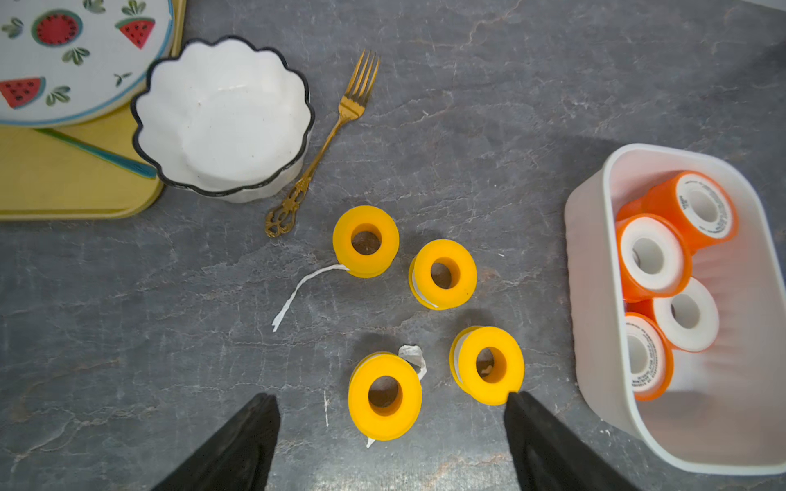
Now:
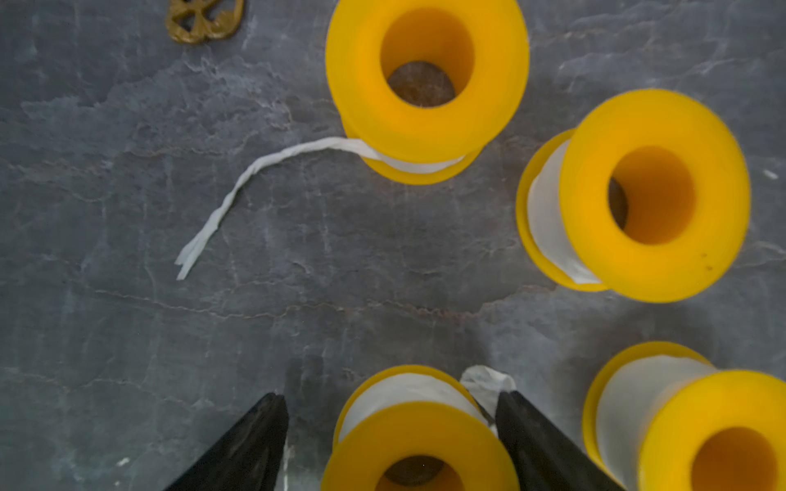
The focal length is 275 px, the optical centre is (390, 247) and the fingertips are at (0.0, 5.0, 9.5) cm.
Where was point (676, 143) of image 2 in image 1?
[450, 254]
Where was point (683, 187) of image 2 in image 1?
[455, 268]
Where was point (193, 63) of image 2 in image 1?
[274, 243]
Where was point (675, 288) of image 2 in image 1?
[458, 302]
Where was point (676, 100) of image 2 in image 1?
[448, 241]
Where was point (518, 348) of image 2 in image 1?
[418, 338]
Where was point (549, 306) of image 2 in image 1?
[428, 318]
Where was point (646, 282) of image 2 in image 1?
[449, 302]
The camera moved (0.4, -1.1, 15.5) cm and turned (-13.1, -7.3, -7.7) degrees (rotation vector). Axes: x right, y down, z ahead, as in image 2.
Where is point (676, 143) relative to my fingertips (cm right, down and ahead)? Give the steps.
In image 1: (450, 254)
Lens distortion: small
With the camera's turn undone = (450, 254) rotated by (13.1, 7.3, 7.7) degrees = (492, 201)
Disparity in x = 492 − 676 = -184 px
Pixels from centre = 492 − 390 = 102 px
Depth = (focal length × move right − pixels from centre × move ahead) ÷ disparity = (275 × 0.4 − 102 × 15.5) ÷ (-184) = (110 − 1581) ÷ (-184) = -1471 ÷ (-184) = 8.0 cm
Right of the camera ≈ 8.4 cm
Down from the camera ≈ -2.9 cm
Offset = (right, down, depth) − fingertips = (8.4, -2.9, 8.0) − (0.0, 5.0, 9.5) = (8.4, -7.9, -1.5) cm
If I closed now, would that point be between the fingertips? no
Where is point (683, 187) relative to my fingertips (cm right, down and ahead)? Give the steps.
In image 1: (455, 268)
Lens distortion: small
With the camera's turn undone = (455, 268) rotated by (13.1, 7.3, 7.7) degrees = (495, 216)
Disparity in x = 495 − 683 = -188 px
Pixels from centre = 495 − 390 = 105 px
Depth = (focal length × move right − pixels from centre × move ahead) ÷ disparity = (275 × 0.4 − 105 × 15.5) ÷ (-188) = (110 − 1627.5) ÷ (-188) = -1517.5 ÷ (-188) = 8.1 cm
Right of the camera = (x − centre x) × depth ÷ focal length = (683 − 390) × 8.1 ÷ 275 = 8.6 cm
Down from the camera = (y − centre y) × depth ÷ focal length = (187 − 247) × 8.1 ÷ 275 = -1.8 cm
Offset = (right, down, depth) − fingertips = (8.6, -1.8, 8.1) − (0.0, 5.0, 9.5) = (8.6, -6.8, -1.4) cm
If I closed now, would that point be between the fingertips? no
